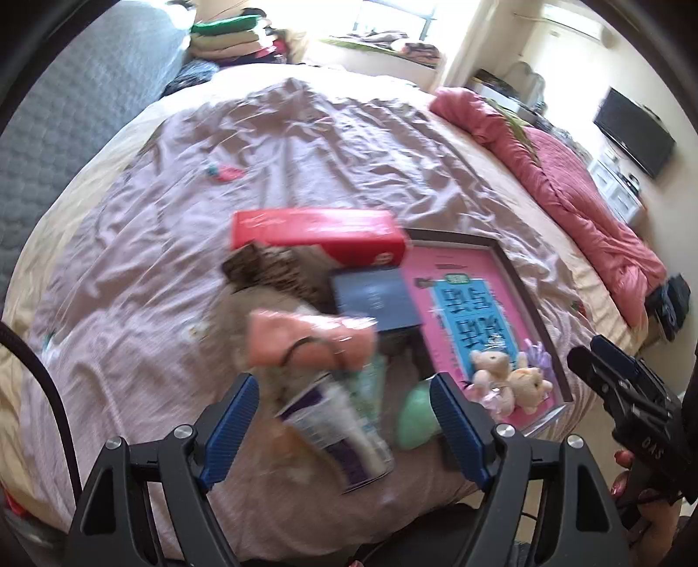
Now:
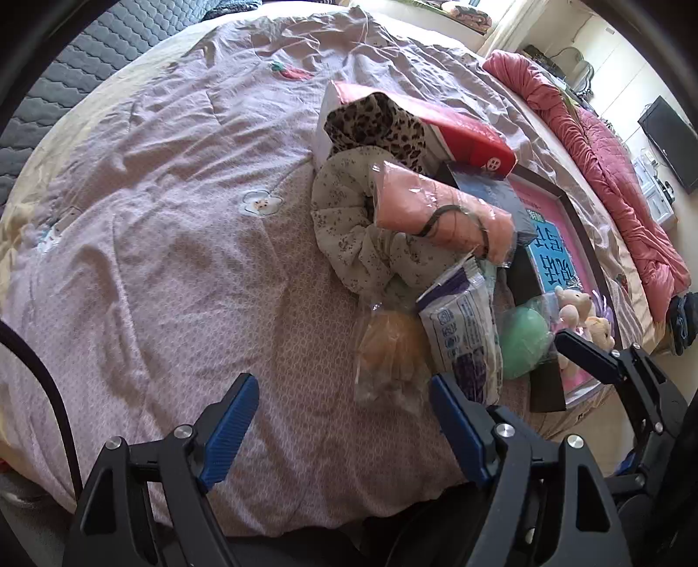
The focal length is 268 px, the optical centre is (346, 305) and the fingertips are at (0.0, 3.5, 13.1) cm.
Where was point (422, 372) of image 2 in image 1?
[302, 456]
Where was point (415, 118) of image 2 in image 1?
[284, 257]
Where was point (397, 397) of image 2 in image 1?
[289, 472]
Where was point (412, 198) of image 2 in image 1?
[271, 340]
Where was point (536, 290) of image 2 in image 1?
[432, 369]
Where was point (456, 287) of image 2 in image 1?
[311, 401]
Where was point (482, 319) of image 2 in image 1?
[340, 420]
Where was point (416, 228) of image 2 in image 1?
[277, 362]
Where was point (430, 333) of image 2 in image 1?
[297, 433]
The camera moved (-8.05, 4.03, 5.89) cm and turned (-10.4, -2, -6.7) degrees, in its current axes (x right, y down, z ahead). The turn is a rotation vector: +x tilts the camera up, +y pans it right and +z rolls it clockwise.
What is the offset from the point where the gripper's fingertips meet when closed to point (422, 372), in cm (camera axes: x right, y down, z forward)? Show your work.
Same point in image 1: (302, 456)
Lens distortion: too large to triangulate
Depth by eye ~ 14.2 cm
Right of the camera ~ 4.2 cm
Down from the camera ~ 3.7 cm
Offset = (right, down, depth) - fingertips = (4.2, 3.7, 14.2) - (0.0, 3.5, 13.1) = (4.2, 0.2, 1.1) cm
Between the fingers? maybe
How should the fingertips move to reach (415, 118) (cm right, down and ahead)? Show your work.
Same point in image 1: (284, 257)
Lens distortion: too large to triangulate
Depth by eye ~ 13.9 cm
Right of the camera ~ 4.5 cm
Down from the camera ~ -12.1 cm
Offset = (right, down, depth) - fingertips = (4.5, -12.1, 13.9) - (0.0, 3.5, 13.1) = (4.5, -15.6, 0.8) cm
Between the fingers? no
